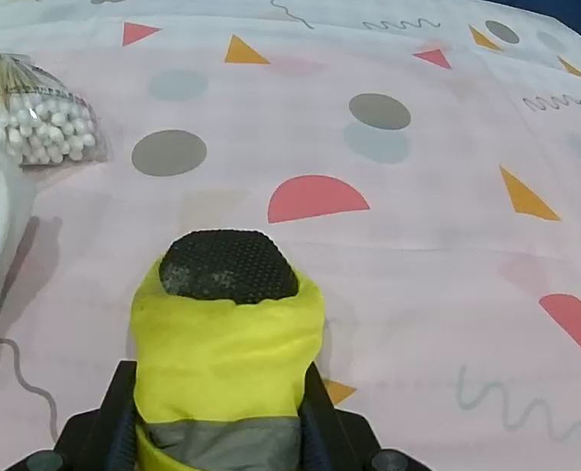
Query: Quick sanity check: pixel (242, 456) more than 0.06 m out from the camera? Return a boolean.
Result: True
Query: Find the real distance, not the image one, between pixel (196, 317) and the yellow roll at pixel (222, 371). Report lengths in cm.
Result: Pixel (196, 317) and the yellow roll at pixel (222, 371) sit about 1.6 cm from each other.
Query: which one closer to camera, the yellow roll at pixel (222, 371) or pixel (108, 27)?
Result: Between the yellow roll at pixel (222, 371) and pixel (108, 27), the one closer to the camera is the yellow roll at pixel (222, 371).
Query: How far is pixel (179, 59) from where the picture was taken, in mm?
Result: Looking through the camera, pixel (179, 59) is about 245 mm away.
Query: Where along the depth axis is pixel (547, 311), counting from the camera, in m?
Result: Looking through the camera, pixel (547, 311) is about 0.154 m away.
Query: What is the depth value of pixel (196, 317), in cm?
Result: The depth of pixel (196, 317) is 10.8 cm.
